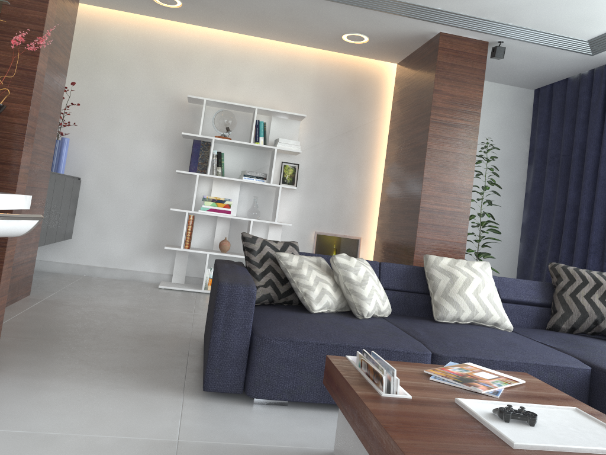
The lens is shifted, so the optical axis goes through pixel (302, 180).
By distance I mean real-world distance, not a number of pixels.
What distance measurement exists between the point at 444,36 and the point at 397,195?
1487 mm

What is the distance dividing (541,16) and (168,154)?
138 inches

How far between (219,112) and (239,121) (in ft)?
1.06

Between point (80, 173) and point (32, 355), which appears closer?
point (32, 355)

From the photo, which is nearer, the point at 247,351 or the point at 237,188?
the point at 247,351

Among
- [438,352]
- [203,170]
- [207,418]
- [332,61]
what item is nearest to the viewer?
[207,418]

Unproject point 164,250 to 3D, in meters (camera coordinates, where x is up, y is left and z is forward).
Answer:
(-0.68, 1.36, 5.12)

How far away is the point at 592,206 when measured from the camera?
472 cm

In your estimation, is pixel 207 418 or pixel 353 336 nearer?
pixel 207 418

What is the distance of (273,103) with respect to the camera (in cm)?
538

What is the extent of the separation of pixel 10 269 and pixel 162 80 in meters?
3.27

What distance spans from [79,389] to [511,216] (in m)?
4.76

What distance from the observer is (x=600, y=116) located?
473 centimetres

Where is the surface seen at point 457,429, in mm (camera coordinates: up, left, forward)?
(-631, -393, 1328)

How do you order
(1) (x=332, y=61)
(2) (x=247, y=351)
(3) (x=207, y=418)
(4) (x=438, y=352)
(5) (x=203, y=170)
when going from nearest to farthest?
(3) (x=207, y=418) < (2) (x=247, y=351) < (4) (x=438, y=352) < (5) (x=203, y=170) < (1) (x=332, y=61)

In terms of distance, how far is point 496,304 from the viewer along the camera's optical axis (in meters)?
3.13

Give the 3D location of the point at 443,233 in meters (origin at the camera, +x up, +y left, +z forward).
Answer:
(-0.45, -1.19, 4.41)

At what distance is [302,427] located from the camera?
207 cm

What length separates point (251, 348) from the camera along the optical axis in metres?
2.28

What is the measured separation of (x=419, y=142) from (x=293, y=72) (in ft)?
5.27

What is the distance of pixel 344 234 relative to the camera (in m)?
5.45

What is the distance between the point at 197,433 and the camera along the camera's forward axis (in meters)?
1.89

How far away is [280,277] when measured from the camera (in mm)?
2957
